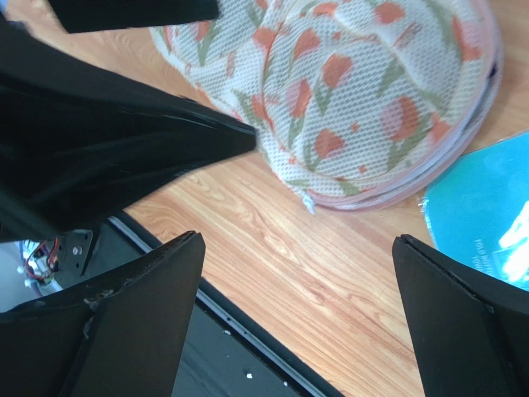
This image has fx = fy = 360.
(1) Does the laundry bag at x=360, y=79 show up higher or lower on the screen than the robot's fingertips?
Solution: The laundry bag at x=360, y=79 is higher in the photo.
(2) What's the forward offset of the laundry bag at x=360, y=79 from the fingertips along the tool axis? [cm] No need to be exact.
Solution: That'd be 11cm.
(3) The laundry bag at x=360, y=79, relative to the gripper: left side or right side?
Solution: right
